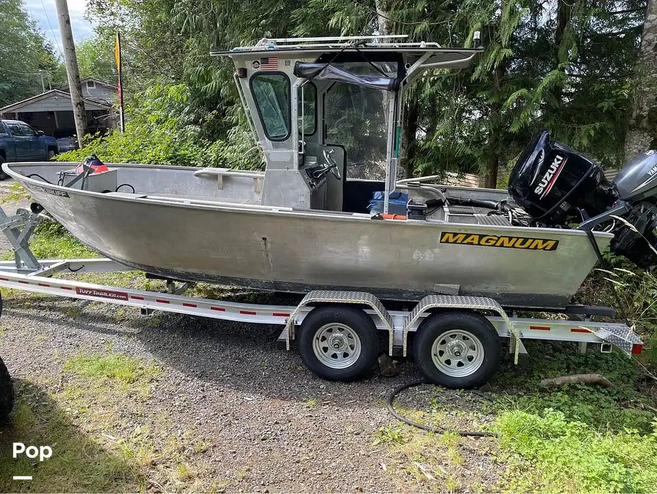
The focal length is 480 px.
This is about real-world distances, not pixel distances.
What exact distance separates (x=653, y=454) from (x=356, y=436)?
194 centimetres

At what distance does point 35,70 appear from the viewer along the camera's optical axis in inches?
1225

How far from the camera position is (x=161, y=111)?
1134cm

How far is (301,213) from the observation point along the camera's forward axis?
12.2 ft

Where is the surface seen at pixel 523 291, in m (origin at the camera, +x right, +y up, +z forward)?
(1.57, -0.36, 3.85)

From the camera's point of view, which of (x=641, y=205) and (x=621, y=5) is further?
(x=621, y=5)

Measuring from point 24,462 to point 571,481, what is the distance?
3436mm

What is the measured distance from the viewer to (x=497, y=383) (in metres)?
4.01

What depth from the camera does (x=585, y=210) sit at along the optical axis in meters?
3.83

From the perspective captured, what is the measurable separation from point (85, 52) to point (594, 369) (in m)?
52.4

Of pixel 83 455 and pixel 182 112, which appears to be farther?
pixel 182 112

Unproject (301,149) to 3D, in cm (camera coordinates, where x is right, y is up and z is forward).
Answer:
(-25, 93, 454)

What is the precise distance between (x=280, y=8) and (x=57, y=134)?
16.9 metres

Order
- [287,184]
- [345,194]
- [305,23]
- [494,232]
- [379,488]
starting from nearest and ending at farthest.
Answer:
[379,488], [494,232], [287,184], [345,194], [305,23]

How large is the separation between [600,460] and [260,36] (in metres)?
8.83

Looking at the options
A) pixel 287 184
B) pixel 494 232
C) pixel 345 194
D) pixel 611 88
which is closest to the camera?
pixel 494 232

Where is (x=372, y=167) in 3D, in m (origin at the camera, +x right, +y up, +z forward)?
(0.46, 0.83, 5.02)

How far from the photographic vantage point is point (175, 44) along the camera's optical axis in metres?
12.8

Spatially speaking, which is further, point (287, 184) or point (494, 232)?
point (287, 184)

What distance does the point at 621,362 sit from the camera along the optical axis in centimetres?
430

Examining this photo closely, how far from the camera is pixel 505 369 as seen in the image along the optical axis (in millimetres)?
4230

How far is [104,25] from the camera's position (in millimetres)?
16734

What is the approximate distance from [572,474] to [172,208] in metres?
3.43
